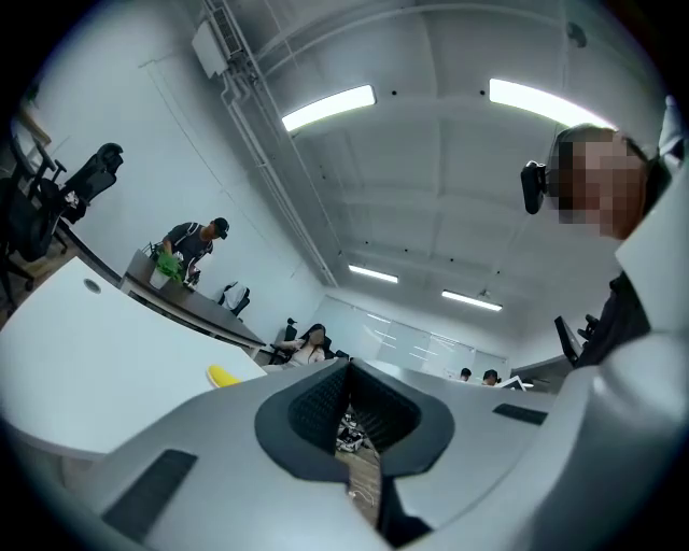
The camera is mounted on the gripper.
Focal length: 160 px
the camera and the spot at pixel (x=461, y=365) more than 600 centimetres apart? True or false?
False.
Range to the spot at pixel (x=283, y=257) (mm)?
Approximately 3793 millimetres.
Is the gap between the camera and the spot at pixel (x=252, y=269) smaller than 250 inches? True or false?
True.
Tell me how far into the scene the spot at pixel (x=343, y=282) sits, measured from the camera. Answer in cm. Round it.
The spot at pixel (x=343, y=282) sits about 520 centimetres away.
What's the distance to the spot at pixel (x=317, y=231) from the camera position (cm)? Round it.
That's 428 centimetres.
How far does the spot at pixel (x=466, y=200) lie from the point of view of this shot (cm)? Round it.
That's 226 centimetres.
